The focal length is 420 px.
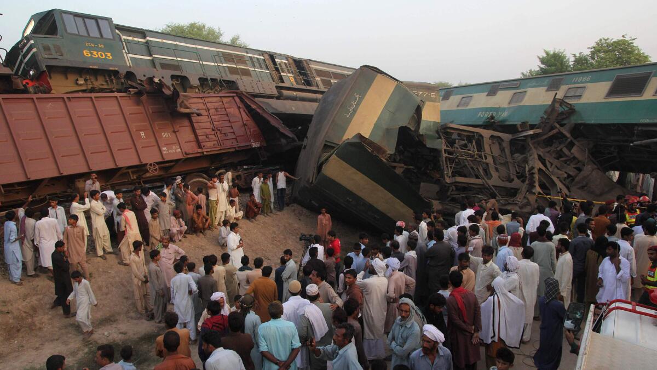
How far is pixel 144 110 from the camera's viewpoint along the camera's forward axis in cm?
1159

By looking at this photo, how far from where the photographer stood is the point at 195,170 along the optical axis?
13055mm

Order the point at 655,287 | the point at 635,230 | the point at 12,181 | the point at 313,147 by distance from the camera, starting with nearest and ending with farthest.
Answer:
the point at 655,287 < the point at 635,230 < the point at 12,181 < the point at 313,147

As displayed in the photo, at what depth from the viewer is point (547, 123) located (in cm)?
1313

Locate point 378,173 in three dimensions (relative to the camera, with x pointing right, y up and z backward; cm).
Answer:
(124, 29, -1048)

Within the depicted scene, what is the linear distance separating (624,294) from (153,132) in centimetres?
1103

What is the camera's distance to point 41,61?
11.3m

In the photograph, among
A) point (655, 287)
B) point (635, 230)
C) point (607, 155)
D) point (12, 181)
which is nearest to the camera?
point (655, 287)

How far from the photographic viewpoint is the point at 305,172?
37.2 ft

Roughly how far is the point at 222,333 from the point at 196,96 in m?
9.62

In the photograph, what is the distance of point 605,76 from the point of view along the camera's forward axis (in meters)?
14.2

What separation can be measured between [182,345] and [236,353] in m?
0.84

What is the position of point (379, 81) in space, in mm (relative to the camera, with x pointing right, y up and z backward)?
(1456, 2974, -12133)

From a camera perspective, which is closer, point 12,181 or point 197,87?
point 12,181

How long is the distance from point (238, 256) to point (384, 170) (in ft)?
13.9

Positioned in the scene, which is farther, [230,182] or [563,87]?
[563,87]

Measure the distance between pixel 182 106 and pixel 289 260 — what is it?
740 centimetres

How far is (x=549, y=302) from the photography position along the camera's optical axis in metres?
4.77

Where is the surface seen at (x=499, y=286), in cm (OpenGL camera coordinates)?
(212, -125, -522)

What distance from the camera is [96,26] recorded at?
12938 millimetres

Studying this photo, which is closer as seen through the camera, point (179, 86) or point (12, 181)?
point (12, 181)

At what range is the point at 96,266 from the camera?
8.42 meters

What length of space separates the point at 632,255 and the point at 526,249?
1843 mm
